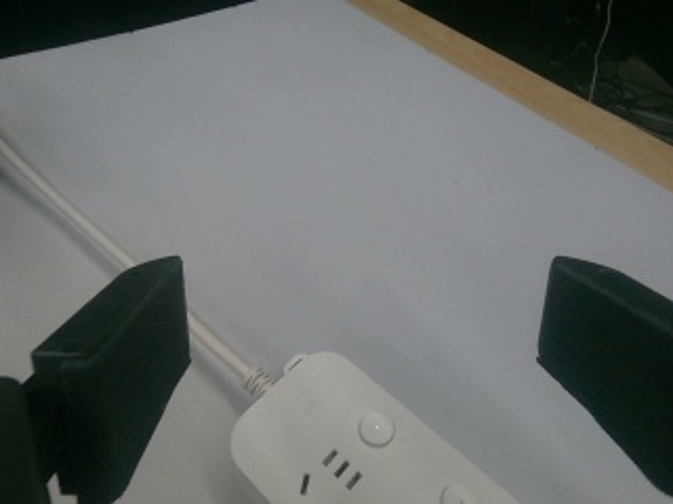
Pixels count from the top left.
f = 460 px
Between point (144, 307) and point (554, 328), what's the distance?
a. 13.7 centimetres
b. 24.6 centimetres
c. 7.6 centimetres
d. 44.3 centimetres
c
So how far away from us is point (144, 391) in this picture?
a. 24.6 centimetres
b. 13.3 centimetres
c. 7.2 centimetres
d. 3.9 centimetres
c
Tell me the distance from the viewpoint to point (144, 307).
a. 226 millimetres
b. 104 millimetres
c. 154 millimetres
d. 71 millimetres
d
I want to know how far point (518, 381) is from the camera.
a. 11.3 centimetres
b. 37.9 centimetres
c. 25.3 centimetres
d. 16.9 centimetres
c
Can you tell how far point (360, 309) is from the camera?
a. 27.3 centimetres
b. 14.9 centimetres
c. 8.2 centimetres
a
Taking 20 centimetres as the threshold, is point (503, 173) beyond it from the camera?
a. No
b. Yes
b
